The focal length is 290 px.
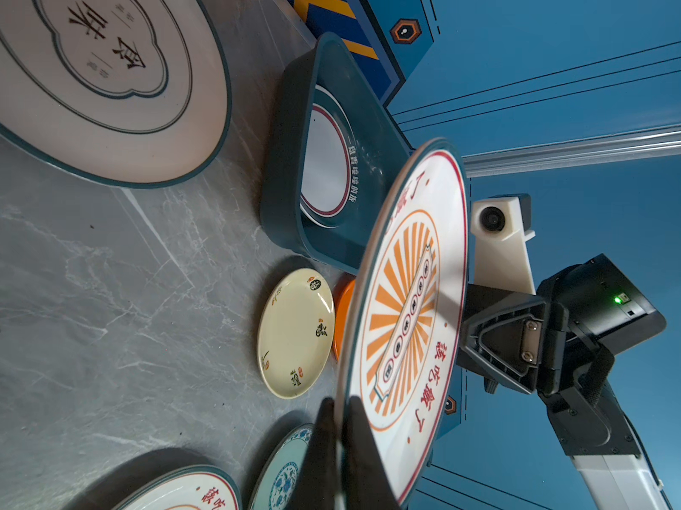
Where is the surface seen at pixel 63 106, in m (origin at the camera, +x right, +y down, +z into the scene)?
(-0.176, -0.089, 0.181)

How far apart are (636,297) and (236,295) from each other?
357mm

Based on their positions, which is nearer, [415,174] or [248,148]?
[415,174]

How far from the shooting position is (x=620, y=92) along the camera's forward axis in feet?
1.661

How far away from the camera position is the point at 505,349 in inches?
8.44

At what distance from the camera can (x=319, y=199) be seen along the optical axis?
1.295ft

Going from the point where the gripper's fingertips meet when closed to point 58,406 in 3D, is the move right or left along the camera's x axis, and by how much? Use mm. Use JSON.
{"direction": "left", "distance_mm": 181}

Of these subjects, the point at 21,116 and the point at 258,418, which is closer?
the point at 21,116

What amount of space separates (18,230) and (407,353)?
237 mm

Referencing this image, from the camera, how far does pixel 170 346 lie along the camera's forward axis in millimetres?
246

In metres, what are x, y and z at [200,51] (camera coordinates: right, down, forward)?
(-0.124, -0.169, 0.252)

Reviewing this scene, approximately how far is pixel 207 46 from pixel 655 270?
870mm

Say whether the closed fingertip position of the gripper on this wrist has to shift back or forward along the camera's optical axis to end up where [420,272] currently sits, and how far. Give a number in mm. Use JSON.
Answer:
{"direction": "forward", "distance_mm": 66}

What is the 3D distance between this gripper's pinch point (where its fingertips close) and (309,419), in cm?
37.1

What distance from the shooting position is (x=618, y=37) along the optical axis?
40.6cm

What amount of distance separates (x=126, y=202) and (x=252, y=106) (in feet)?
0.545

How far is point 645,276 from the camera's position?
1.966ft

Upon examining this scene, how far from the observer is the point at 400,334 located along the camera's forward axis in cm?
15.0

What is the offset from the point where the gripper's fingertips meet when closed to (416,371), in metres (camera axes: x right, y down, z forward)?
(0.046, 0.016, 0.078)

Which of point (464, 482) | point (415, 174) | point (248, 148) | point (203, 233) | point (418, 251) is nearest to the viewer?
point (415, 174)

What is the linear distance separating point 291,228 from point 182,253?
9.8 cm

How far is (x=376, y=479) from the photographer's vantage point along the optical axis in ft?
0.202

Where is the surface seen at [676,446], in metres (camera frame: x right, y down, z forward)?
(0.636, 0.337, 0.544)

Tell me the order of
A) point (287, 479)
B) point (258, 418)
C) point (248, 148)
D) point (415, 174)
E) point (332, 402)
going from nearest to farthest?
point (332, 402), point (415, 174), point (248, 148), point (258, 418), point (287, 479)

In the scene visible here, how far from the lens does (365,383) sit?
0.118 m

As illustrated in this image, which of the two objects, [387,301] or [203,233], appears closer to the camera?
[387,301]

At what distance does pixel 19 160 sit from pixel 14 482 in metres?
0.178
